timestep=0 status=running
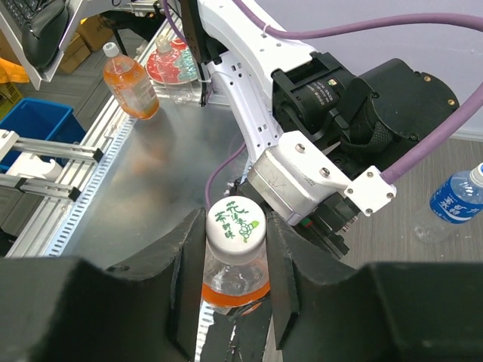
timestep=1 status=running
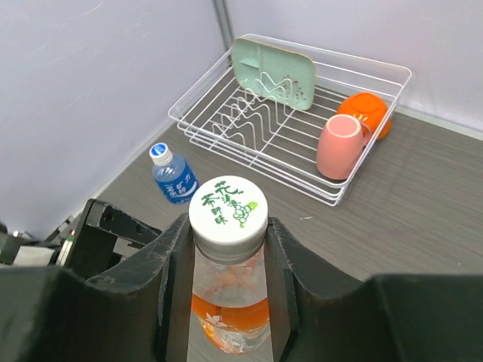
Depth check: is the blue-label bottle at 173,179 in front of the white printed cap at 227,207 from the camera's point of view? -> No.
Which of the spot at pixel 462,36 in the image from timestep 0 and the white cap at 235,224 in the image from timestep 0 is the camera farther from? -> The spot at pixel 462,36 in the image from timestep 0 is further.
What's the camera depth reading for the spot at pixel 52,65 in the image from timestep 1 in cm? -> Looks like 63.5 cm.
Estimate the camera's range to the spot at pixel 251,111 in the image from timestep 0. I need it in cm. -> The camera is 47.4 cm from the spot at pixel 251,111 in the image from timestep 0.
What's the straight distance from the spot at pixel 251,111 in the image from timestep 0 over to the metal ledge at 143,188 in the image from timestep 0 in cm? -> ~36.2 cm
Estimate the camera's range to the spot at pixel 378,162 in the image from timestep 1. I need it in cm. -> Estimated at 66.5 cm.
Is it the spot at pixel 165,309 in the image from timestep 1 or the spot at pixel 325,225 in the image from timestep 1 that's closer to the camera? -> Should be the spot at pixel 165,309 in the image from timestep 1.
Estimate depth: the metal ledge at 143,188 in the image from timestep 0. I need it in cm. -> Its depth is about 70.3 cm.
